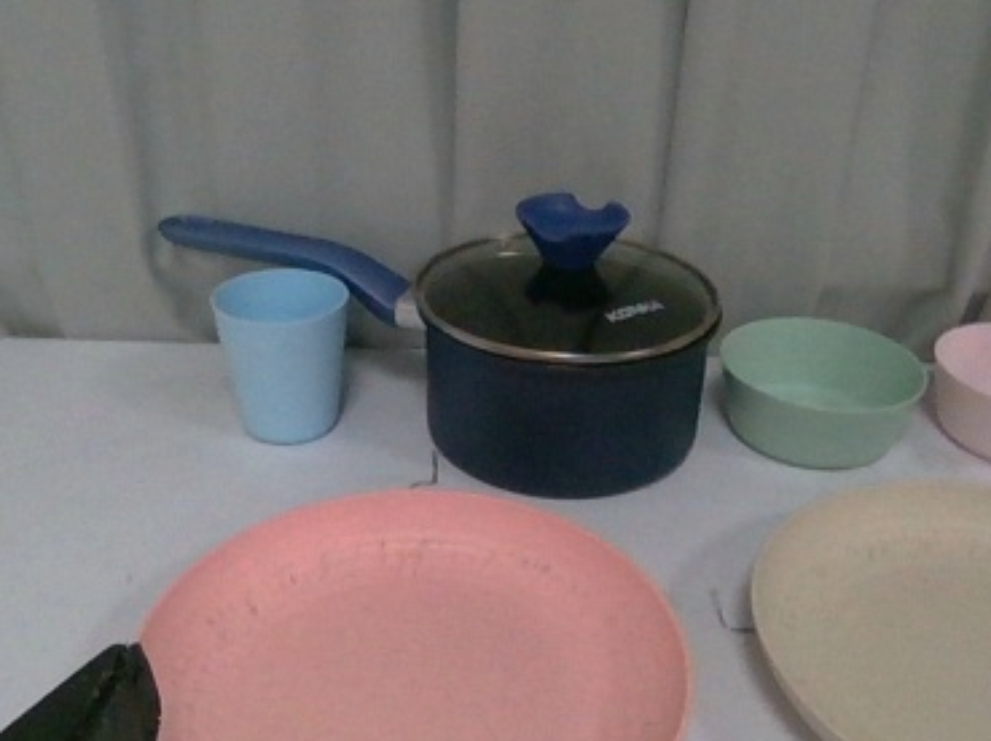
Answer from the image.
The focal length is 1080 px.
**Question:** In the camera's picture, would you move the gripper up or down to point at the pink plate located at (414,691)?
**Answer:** Down.

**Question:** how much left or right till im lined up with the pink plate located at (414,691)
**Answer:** 3.3 cm to the left.

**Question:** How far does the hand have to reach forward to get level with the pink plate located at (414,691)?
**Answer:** 26.3 cm.

